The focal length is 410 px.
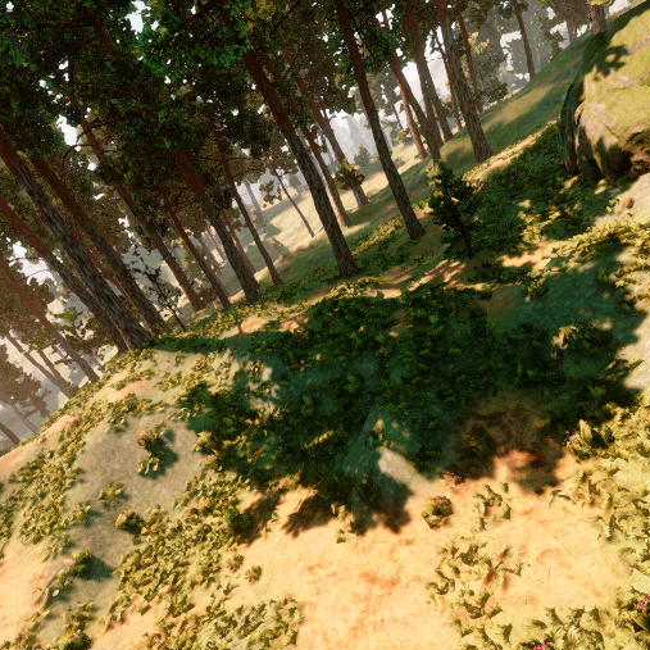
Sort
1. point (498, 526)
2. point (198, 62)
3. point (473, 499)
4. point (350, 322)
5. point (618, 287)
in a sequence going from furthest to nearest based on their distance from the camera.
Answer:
point (198, 62) > point (350, 322) > point (618, 287) > point (473, 499) > point (498, 526)

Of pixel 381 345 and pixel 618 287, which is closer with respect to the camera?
pixel 618 287

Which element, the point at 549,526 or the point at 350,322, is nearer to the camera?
the point at 549,526

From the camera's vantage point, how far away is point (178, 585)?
960 centimetres

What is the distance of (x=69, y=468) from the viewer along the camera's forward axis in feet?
43.3

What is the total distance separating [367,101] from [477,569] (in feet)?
66.3

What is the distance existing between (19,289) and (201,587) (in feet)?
162

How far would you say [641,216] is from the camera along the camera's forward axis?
34.6 ft

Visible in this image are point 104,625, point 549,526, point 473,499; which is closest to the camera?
point 549,526

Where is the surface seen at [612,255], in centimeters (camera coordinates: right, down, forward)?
(628, -149, 884)

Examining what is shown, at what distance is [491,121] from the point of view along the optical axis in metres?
40.3

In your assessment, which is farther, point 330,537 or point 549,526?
point 330,537

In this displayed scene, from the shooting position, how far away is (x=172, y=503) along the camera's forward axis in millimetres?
12204

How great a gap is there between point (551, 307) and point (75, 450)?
586 inches

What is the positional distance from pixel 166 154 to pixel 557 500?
37.9 m

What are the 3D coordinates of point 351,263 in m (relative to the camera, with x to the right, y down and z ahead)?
(1.45, -3.16, 21.71)

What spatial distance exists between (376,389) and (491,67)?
276ft

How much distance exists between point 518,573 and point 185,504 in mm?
9589

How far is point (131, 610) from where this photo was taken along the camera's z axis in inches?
377

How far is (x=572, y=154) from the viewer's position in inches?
570

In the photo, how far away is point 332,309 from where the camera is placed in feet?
48.4

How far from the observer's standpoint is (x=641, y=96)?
11299 millimetres

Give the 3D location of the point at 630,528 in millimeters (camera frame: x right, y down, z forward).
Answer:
(4247, 2841, 5397)
